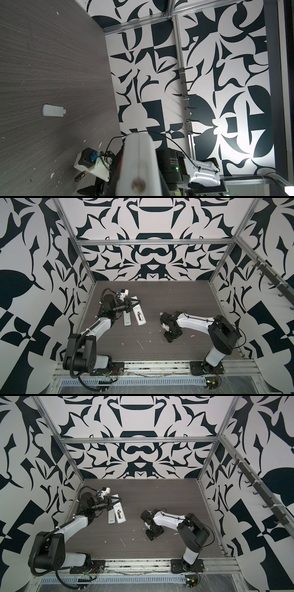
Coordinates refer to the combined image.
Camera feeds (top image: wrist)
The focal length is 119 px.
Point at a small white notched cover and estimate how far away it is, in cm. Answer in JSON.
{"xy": [54, 112], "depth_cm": 30.2}
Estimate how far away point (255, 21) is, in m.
0.682
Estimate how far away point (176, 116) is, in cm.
79.5
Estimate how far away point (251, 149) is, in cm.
74.9
